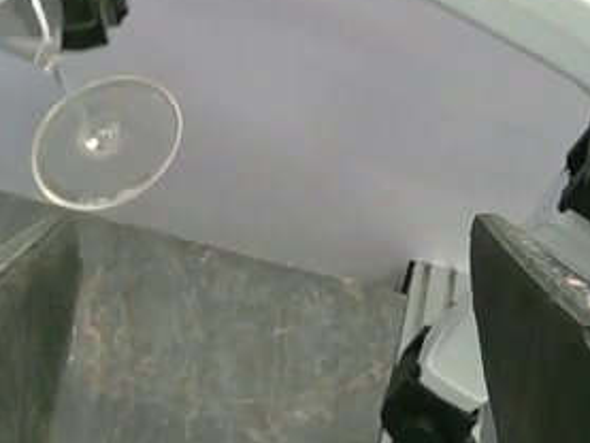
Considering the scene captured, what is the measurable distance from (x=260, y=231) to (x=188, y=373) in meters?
0.250

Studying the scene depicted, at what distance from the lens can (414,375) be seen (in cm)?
64.8

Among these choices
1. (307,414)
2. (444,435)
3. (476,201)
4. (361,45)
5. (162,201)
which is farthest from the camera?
(162,201)

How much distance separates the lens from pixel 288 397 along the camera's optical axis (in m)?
0.817

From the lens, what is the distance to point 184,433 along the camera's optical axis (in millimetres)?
767

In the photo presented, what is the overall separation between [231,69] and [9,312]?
819 mm

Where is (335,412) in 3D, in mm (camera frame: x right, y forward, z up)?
(38, 810, -177)

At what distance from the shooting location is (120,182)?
1.228 ft

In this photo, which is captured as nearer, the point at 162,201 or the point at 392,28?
the point at 392,28

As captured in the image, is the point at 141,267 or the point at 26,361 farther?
the point at 141,267

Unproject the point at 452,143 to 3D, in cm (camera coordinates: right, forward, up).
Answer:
(17.0, 89.7, 8.5)

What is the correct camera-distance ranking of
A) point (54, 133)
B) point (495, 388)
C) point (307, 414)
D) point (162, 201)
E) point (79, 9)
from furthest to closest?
point (162, 201) > point (307, 414) > point (79, 9) > point (54, 133) > point (495, 388)

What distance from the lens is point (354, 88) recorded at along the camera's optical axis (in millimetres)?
886

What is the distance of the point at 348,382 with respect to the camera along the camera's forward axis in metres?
0.842

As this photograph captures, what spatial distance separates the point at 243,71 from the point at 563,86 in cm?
33.7

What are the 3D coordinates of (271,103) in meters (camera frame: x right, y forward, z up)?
(-0.026, 0.921, 0.133)

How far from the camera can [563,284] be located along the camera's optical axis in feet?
0.356

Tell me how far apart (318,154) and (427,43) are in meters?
0.184

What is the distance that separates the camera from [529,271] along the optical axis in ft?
0.372

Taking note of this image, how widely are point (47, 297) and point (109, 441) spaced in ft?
2.166

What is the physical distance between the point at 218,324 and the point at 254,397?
0.101 m

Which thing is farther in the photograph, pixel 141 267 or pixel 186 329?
pixel 141 267

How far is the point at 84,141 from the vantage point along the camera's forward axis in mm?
367
